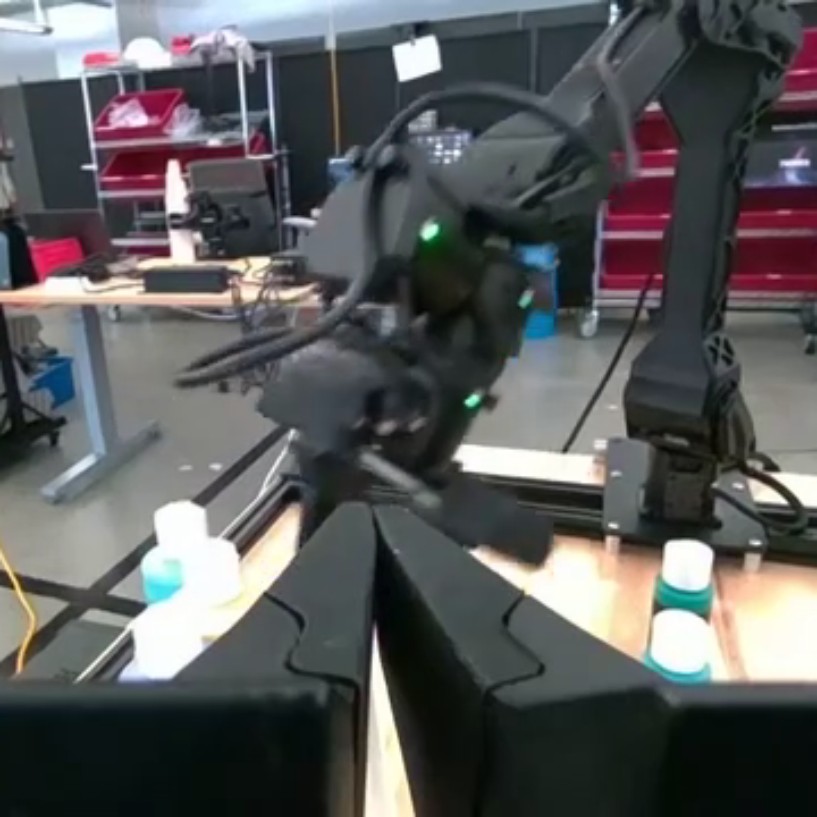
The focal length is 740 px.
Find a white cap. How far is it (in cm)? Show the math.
Location: (679, 643)
Opposite edges: (650, 641), (711, 641)
Apparent size = 711 − 650 = 61 px
Physical size ≈ 3.0 cm
Depth = focal length × physical size / apparent size = 740 × 3.0 / 61 = 36.4 cm
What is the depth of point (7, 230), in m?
2.51
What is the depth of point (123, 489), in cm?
281.3
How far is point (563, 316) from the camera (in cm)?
439.2
